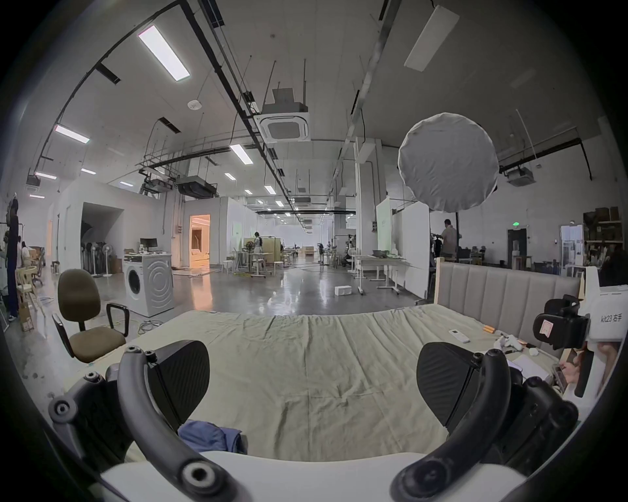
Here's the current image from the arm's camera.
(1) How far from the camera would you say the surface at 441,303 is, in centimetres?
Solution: Approx. 122.2 centimetres.
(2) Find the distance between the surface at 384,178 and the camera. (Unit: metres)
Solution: Approx. 6.269 metres.
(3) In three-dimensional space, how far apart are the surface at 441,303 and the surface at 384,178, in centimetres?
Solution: Approx. 615.4 centimetres.
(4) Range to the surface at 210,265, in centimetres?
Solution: Approx. 687.5 centimetres.
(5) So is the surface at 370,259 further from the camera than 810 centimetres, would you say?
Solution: No.
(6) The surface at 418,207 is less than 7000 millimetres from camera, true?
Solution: Yes.
